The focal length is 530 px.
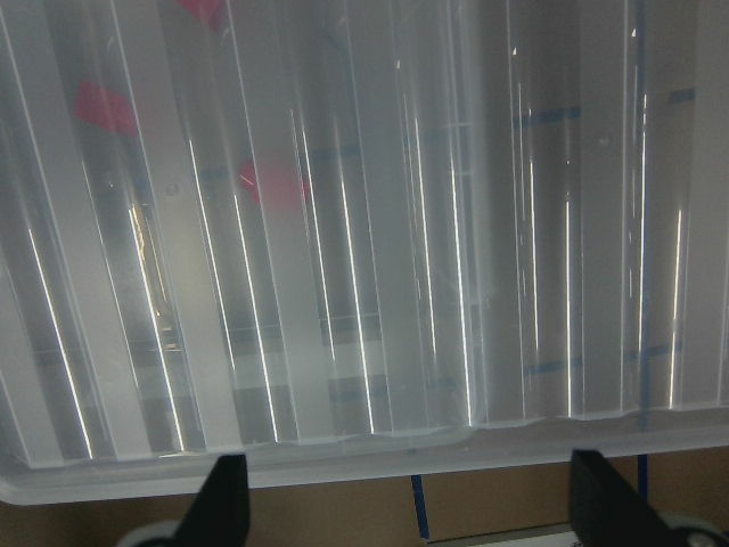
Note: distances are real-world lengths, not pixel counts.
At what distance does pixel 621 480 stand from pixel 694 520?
1.915 ft

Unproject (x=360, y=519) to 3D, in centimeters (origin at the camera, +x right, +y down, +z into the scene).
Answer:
(-1.2, 27.0, 57.0)

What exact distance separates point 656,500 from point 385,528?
29.7 cm

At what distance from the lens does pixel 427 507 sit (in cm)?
56.8

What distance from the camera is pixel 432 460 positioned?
0.34 metres

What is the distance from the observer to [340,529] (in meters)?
0.57

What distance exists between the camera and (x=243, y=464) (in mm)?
141

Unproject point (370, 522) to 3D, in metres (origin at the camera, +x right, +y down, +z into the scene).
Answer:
(-0.001, 0.274, 0.571)

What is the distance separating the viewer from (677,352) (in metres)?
0.33

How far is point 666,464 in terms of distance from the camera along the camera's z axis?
560mm

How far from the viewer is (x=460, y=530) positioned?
0.58 metres

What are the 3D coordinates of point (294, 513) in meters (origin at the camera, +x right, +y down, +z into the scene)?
(-0.083, 0.262, 0.566)

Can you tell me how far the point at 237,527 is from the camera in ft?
0.44

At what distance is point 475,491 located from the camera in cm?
56.4

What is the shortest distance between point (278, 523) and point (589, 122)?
0.50 metres
